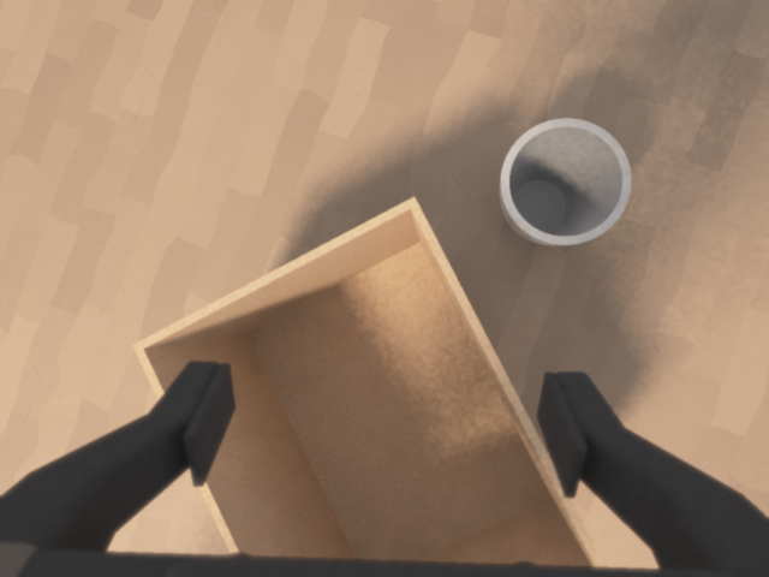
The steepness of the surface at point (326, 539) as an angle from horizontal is 90°.
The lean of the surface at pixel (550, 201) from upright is 90°.
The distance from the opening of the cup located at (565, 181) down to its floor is 7.6 centimetres.
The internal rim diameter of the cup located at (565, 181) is 6.0 centimetres.
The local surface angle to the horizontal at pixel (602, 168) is 83°.
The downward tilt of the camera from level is 84°.
